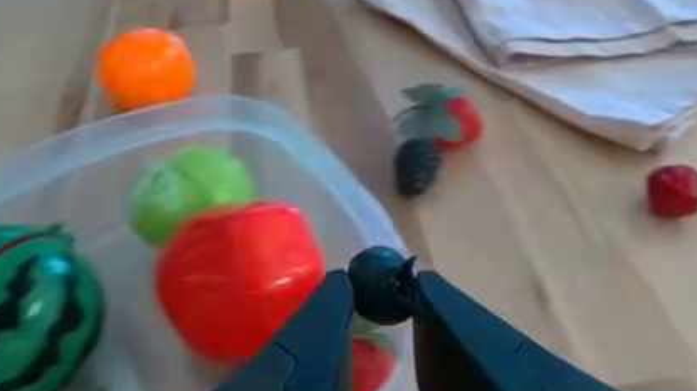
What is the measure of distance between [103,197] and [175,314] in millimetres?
117

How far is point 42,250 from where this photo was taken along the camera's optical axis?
16.9 centimetres

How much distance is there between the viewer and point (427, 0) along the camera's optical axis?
386 millimetres

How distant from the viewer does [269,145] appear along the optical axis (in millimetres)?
242

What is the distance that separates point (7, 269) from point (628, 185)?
0.263m

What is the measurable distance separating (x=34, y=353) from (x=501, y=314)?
6.51 inches

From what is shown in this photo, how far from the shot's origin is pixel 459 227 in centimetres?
25.0

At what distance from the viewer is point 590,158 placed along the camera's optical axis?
0.281 meters

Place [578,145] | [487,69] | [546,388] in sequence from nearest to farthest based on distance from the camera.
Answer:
[546,388]
[578,145]
[487,69]

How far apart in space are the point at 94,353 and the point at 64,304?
0.047 metres

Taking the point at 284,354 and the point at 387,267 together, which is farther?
the point at 387,267

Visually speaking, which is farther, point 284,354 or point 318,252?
point 318,252

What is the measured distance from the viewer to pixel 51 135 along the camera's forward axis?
11.60 inches

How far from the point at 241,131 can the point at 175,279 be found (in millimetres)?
87

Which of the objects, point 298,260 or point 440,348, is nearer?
point 440,348

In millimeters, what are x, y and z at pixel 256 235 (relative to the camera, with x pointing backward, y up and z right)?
(-169, -13, -29)

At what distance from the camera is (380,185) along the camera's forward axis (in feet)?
0.881

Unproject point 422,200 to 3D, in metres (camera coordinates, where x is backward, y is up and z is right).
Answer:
(-0.261, -0.002, 0.035)

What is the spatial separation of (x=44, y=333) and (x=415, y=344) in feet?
0.396

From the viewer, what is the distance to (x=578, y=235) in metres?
0.246

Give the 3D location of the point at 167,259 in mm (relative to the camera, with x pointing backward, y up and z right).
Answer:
(-177, -21, -59)

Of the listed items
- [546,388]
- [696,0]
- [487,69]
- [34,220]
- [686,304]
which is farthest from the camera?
[696,0]

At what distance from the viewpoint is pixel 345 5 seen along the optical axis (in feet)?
1.286
